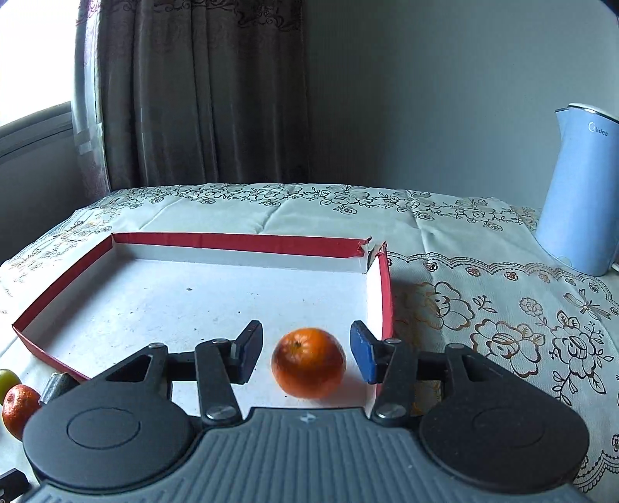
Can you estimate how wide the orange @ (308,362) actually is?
Approx. 38 millimetres
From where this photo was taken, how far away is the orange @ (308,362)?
Approx. 133 millimetres
